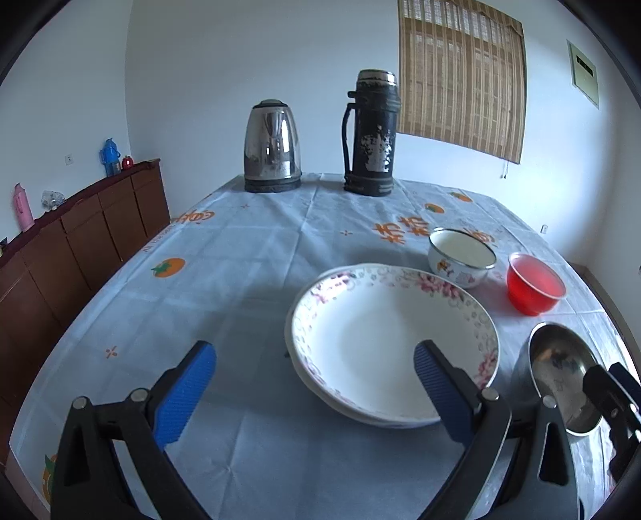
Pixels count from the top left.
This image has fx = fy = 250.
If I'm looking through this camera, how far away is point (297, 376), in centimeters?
19.8 cm
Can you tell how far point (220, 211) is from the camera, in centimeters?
50.3 cm
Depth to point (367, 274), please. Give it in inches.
10.0 in
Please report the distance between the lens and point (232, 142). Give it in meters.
1.749 m
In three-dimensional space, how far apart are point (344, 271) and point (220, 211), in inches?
14.7 in
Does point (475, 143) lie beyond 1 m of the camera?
yes
